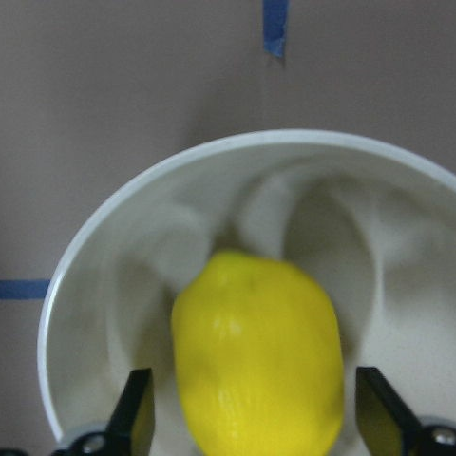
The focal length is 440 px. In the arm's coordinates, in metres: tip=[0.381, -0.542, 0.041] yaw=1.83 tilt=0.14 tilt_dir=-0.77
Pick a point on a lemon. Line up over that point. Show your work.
Lemon: at (259, 363)
Going straight down, the gripper lands at: (252, 387)
Gap right in the image ~ 0.003 m
Gap up in the image ~ 0.021 m
Image right, in the arm's axes = (cos(yaw), sin(yaw)) = (cos(1.83), sin(1.83)) = (-0.256, 0.967)
Image up, in the arm's axes = (-sin(yaw), cos(yaw)) = (-0.967, -0.256)
Move = gap right * image right + gap up * image up = 0.003 * (-0.256, 0.967) + 0.021 * (-0.967, -0.256) = (-0.021, -0.002) m
Goal = tip + move = (0.381, -0.542) + (-0.021, -0.002) = (0.360, -0.544) m
Distance to move = sqrt((-0.021)**2 + (-0.002)**2) = 0.021 m
Lined up before the move (within 0.02 m)? 0.021 >= 0.02, so no
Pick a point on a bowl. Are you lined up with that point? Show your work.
Bowl: at (415, 258)
Going straight down, the gripper lands at: (252, 387)
Gap right in the image ~ 0.064 m
Gap up in the image ~ 0.040 m
Image right, in the arm's axes = (cos(yaw), sin(yaw)) = (cos(1.83), sin(1.83)) = (-0.256, 0.967)
Image up, in the arm's axes = (-sin(yaw), cos(yaw)) = (-0.967, -0.256)
Move = gap right * image right + gap up * image up = 0.064 * (-0.256, 0.967) + 0.040 * (-0.967, -0.256) = (-0.055, 0.052) m
Goal = tip + move = (0.381, -0.542) + (-0.055, 0.052) = (0.326, -0.490) m
Distance to move = sqrt((-0.055)**2 + 0.052**2) = 0.076 m
Lined up (within 0.02 m)? 0.076 >= 0.02, so no
